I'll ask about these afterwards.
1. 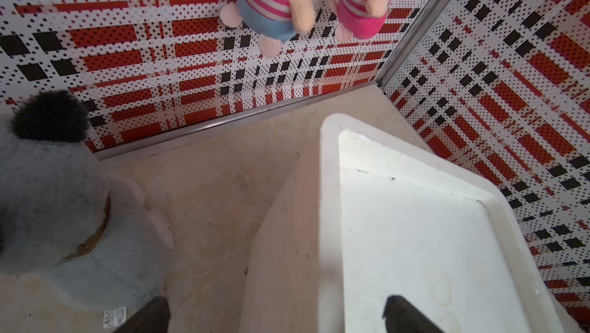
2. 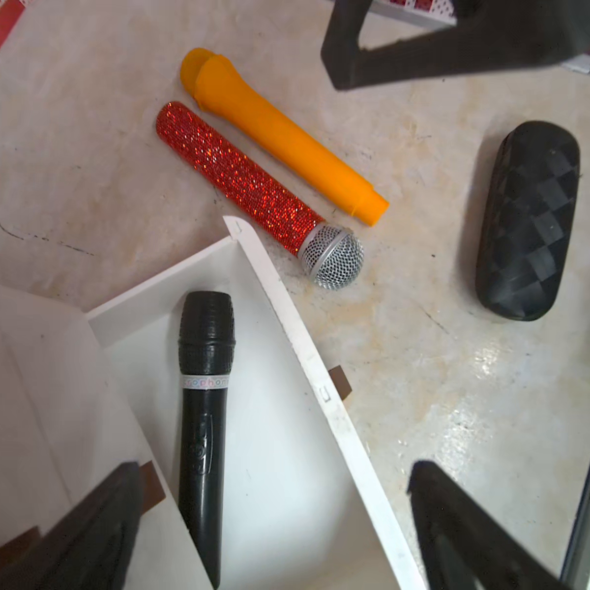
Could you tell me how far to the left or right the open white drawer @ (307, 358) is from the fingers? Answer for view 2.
0.02 m right
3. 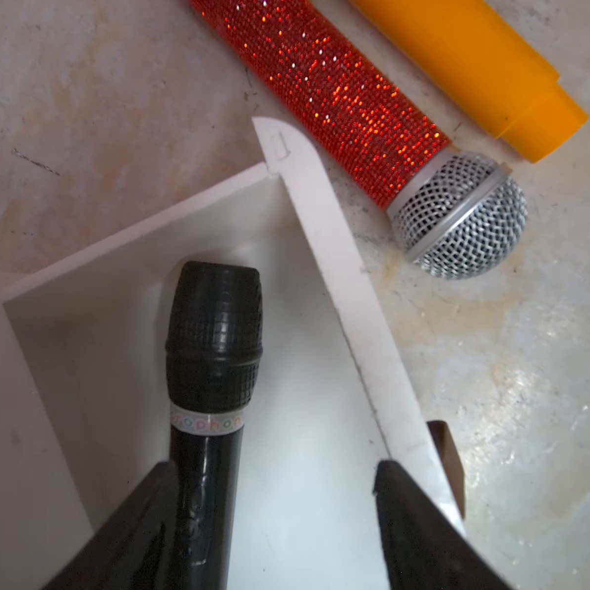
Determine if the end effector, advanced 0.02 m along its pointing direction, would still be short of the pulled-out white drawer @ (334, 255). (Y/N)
Y
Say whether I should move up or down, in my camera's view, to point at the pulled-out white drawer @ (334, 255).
up
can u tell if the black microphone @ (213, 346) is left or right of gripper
left
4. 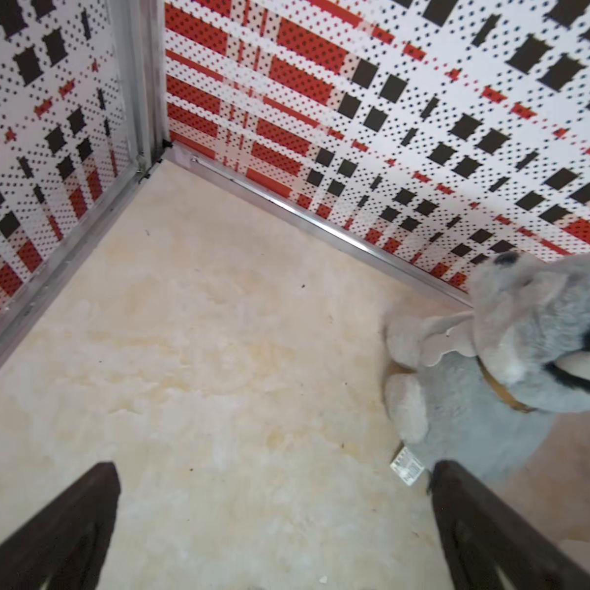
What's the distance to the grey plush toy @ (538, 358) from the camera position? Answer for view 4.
about 0.22 m
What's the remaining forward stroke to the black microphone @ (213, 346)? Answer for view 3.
about 0.05 m
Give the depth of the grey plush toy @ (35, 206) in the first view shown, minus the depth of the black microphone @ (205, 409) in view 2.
-0.08 m
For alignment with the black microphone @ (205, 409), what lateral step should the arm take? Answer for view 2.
0.05 m left
